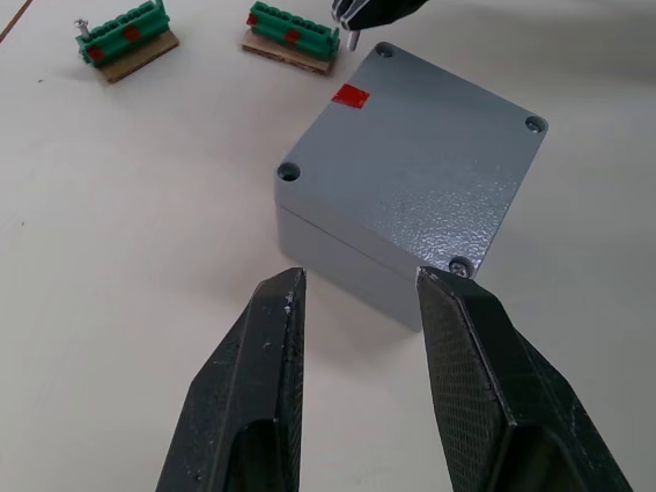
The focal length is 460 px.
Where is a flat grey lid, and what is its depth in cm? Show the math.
Pixel: (412, 167)
Endpoints: (318, 119), (505, 212)
Apparent span = √((505 - 318)² + (212 - 119)²) = 209 px
Real span ≈ 7.1 cm
Depth = focal length × real span / apparent span = 460 × 7.1 / 209 = 15.6 cm
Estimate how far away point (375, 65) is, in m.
0.173
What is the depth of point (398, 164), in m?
0.155
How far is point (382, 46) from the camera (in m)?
0.178
